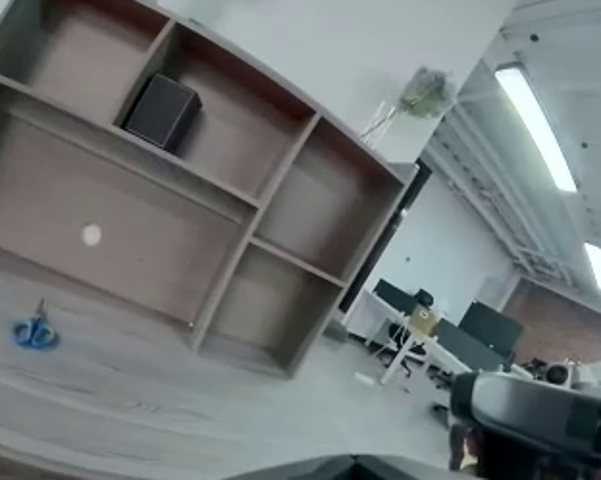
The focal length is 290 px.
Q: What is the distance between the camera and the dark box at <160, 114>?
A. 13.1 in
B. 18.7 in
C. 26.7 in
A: B
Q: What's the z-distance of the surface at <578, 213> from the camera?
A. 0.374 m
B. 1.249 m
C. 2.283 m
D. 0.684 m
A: C
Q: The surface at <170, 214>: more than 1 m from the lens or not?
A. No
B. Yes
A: A
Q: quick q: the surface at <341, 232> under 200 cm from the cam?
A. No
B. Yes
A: B
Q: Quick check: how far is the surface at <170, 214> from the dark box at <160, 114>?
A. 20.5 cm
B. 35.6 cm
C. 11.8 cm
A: A
